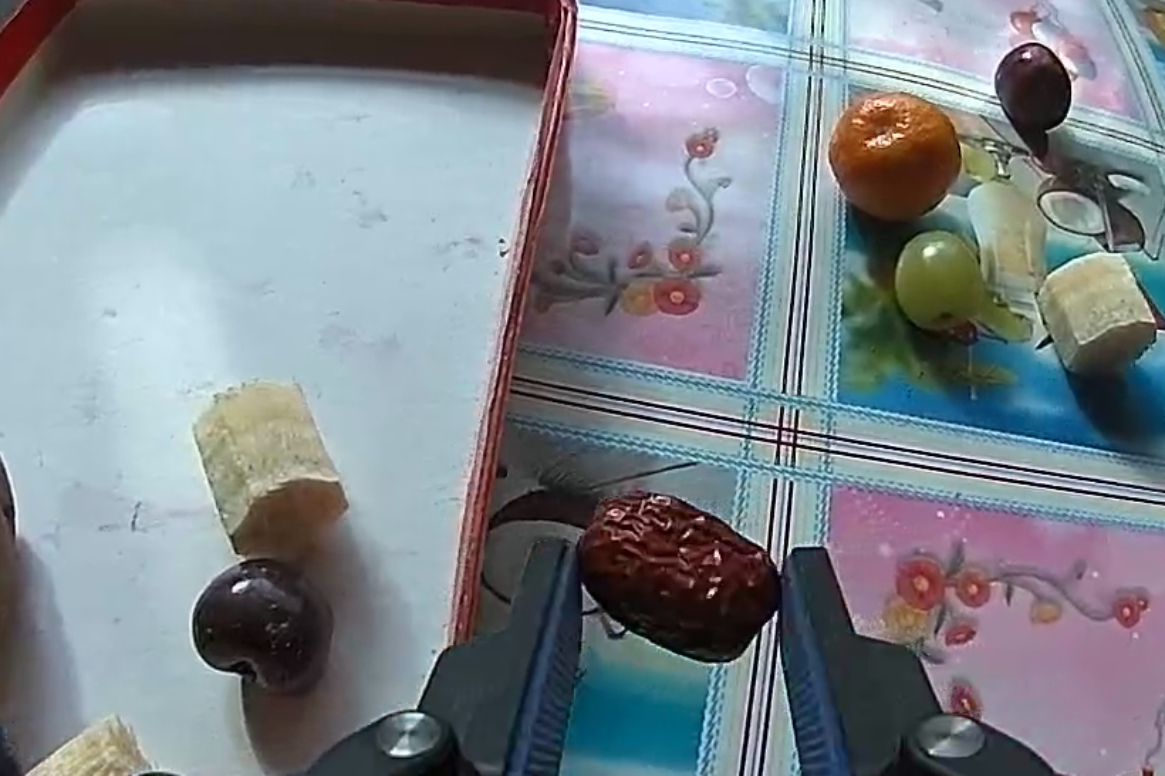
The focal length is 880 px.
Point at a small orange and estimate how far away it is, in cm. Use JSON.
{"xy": [890, 149], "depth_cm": 22.8}
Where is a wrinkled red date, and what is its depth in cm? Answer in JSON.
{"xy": [669, 573], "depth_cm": 11.5}
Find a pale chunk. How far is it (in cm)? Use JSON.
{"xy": [266, 464], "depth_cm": 15.4}
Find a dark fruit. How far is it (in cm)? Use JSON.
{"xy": [259, 624], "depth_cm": 13.9}
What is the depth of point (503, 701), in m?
0.09
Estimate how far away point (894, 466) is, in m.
0.20
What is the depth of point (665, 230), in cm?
23.9
